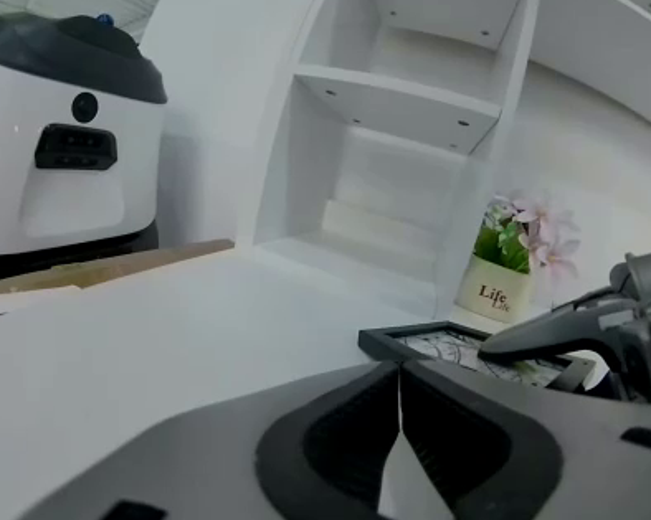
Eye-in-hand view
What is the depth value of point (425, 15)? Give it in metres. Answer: 0.313 meters from the camera.
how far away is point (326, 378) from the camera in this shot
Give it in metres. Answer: Maybe 0.094 meters.
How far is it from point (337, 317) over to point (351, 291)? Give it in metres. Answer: About 0.059 meters, straight-line.
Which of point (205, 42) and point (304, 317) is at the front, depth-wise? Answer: Point (304, 317) is closer to the camera.
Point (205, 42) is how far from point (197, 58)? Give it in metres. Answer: They're about 0.058 meters apart.
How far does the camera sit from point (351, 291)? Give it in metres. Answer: 0.297 meters.
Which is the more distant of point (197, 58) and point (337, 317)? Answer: The farther one is point (197, 58).
